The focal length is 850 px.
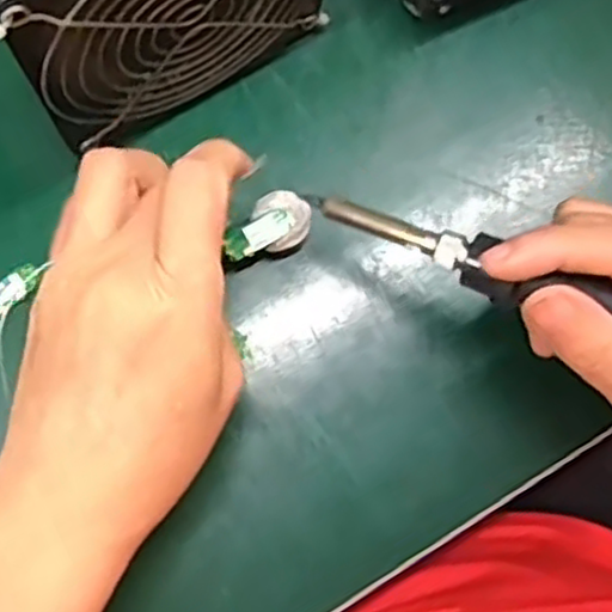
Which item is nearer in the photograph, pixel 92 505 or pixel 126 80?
pixel 92 505

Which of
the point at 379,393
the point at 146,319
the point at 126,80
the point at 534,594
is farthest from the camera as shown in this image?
the point at 534,594

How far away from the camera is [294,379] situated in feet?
1.102

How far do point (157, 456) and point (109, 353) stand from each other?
3.4 centimetres

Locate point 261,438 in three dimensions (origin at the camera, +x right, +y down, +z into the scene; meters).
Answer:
(-0.018, 0.050, 0.331)

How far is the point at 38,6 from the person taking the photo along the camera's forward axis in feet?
0.794

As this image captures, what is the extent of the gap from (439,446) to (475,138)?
127 mm

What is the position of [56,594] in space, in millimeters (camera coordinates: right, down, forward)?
(-71, 81, 247)

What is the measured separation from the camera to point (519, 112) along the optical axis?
362 mm

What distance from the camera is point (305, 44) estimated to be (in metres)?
0.361

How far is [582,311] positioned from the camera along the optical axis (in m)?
0.262

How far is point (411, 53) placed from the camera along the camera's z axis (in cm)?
36.2

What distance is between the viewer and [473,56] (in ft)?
1.196

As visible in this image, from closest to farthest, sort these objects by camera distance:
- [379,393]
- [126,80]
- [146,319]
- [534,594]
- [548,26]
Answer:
[146,319], [126,80], [379,393], [548,26], [534,594]

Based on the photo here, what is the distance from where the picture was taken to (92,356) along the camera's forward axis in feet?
0.807

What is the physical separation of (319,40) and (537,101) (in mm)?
96

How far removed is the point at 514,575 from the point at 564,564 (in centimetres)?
3.2

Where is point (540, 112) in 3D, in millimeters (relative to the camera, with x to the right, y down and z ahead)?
(99, -82, 362)

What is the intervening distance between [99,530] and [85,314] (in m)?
0.062

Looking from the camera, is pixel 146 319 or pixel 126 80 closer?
pixel 146 319

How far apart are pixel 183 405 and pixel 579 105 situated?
0.220m

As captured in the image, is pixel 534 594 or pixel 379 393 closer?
pixel 379 393

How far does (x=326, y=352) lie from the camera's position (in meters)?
0.339
